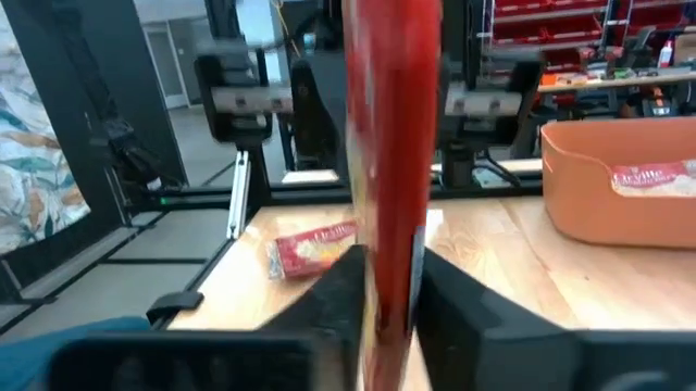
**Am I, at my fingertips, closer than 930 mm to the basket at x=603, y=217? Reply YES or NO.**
YES.

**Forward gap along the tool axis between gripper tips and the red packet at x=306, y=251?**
About 304 mm.

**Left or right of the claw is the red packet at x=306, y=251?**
Left.

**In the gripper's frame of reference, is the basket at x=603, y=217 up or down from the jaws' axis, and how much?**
Down by 109 mm.

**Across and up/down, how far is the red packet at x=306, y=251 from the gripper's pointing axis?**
Left by 68 mm, then down by 169 mm.

